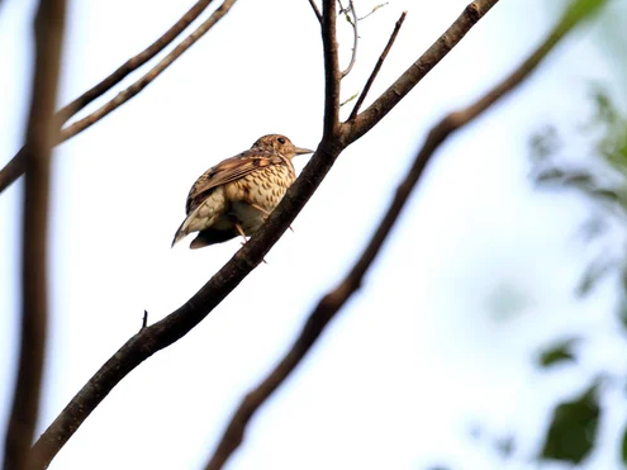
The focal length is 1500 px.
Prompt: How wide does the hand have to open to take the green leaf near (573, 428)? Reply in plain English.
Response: I'd put it at 4 centimetres.

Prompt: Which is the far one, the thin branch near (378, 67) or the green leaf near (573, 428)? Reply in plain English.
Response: The thin branch is more distant.

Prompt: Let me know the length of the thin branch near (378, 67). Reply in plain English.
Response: 14 centimetres end to end.

